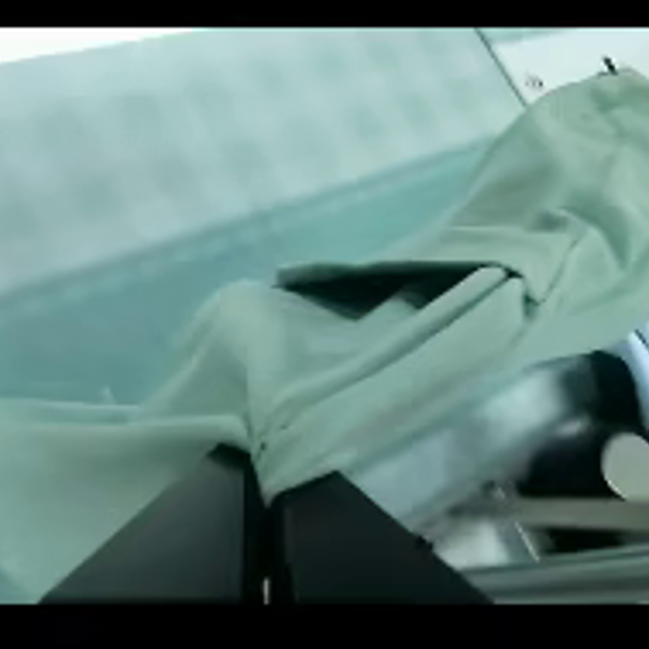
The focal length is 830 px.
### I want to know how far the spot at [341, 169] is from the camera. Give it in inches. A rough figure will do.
Looks like 33 inches.

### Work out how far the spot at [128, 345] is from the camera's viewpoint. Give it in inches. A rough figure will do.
I'd estimate 26 inches.

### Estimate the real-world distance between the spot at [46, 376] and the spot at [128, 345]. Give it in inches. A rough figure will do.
~3 inches

